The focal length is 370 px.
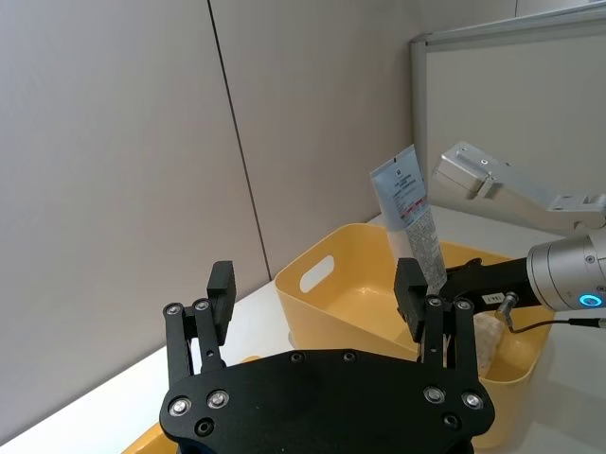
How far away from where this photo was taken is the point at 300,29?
1.810 feet

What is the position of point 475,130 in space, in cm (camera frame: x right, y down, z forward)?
(34.5, -19.5, 73.7)

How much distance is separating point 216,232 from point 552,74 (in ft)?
1.961

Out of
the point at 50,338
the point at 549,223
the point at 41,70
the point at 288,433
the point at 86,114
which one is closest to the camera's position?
the point at 288,433

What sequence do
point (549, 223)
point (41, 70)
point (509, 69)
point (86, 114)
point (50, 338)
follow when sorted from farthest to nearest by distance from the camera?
point (509, 69) > point (50, 338) > point (86, 114) > point (41, 70) > point (549, 223)

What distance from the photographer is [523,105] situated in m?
0.654

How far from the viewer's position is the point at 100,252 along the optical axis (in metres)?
0.447

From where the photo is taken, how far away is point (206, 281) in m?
0.579

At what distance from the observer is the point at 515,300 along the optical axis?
1.027ft

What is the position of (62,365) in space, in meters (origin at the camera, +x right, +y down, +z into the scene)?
(-0.298, 0.171, 0.456)

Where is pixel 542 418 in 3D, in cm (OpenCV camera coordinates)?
(25.5, 20.3, 39.3)

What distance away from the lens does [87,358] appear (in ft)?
1.565

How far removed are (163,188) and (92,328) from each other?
0.200m

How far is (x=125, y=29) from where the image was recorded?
1.289 ft

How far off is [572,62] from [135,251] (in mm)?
705

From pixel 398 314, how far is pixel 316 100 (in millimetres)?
370

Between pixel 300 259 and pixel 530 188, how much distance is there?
0.296m

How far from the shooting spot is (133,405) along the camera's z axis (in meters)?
0.469

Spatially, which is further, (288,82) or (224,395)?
(288,82)

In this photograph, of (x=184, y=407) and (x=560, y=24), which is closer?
(x=184, y=407)

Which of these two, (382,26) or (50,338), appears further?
(382,26)

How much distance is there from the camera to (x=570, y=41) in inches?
22.24

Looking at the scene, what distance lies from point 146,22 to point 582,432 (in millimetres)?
630
